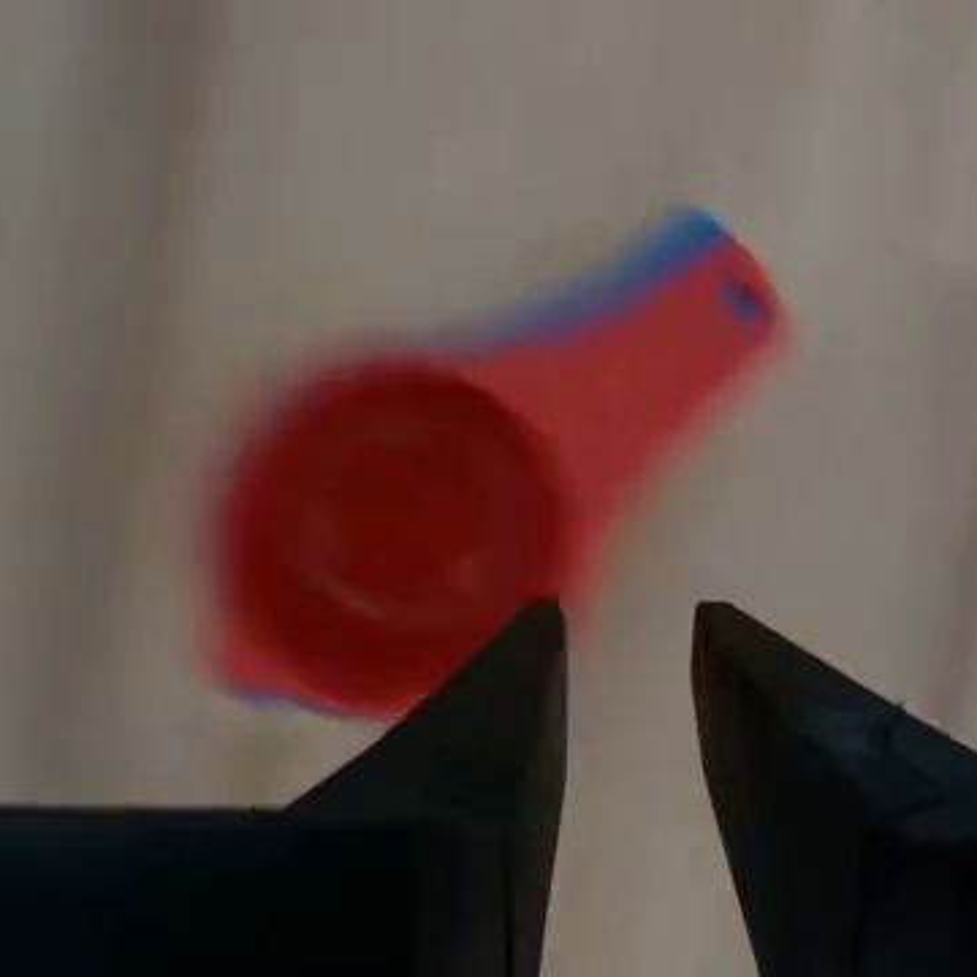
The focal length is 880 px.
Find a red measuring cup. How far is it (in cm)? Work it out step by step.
Pixel: (381, 530)
Opposite edges: (212, 639), (763, 272)
Apparent span = √((763 − 212)² + (639 − 272)²) = 662 px
True span ≈ 18.1 cm
Depth = focal length × true span ÷ apparent span = 880 × 18.1 ÷ 662 = 24.1 cm
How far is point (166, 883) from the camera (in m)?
0.035
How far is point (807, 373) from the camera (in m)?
0.255
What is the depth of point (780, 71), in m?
0.241
